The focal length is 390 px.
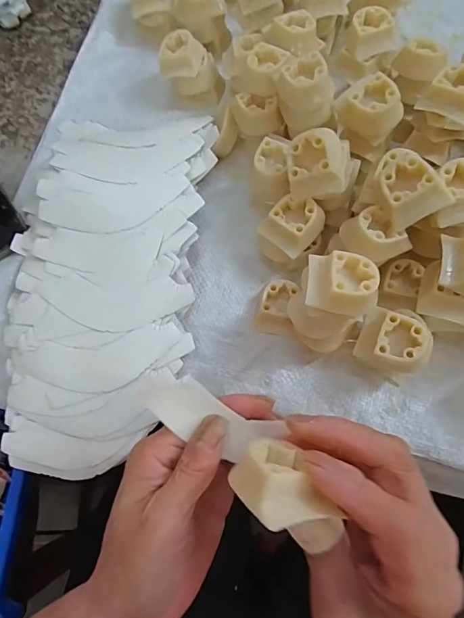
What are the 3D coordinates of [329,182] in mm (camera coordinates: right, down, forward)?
(67, -87, 271)

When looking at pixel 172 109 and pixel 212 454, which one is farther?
pixel 172 109

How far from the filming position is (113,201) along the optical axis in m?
0.309

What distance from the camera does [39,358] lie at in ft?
0.946

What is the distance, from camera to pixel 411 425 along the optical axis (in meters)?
0.281

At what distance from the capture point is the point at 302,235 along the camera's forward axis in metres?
0.286

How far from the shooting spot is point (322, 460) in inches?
6.29

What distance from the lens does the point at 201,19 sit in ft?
1.245

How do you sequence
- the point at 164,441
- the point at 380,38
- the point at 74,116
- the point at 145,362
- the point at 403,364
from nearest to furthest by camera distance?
1. the point at 164,441
2. the point at 403,364
3. the point at 145,362
4. the point at 380,38
5. the point at 74,116

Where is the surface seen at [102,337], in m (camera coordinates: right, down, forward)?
(-0.094, 0.020, 0.286)

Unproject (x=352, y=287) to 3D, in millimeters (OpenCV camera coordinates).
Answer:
(72, -13, 235)

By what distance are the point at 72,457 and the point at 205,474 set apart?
0.137 meters

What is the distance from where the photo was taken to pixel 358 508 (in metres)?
0.146

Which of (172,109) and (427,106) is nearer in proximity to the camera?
(427,106)

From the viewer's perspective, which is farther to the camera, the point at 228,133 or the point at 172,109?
the point at 172,109

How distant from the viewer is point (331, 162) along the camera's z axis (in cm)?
26.4

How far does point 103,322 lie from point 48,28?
0.363m

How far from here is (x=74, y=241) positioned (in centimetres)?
30.8

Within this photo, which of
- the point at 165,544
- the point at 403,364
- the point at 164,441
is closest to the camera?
the point at 165,544

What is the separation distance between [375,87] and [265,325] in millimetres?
194

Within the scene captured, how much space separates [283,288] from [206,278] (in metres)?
0.063

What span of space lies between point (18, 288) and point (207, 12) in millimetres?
311

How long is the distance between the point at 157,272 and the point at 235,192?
11.0 centimetres
